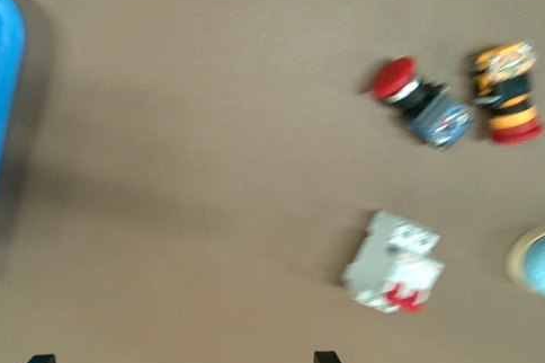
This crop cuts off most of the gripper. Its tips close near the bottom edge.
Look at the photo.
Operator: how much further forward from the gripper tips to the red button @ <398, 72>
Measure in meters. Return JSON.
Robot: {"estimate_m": 0.187}
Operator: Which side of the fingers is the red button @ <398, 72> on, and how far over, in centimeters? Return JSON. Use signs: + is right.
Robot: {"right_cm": 15.5}
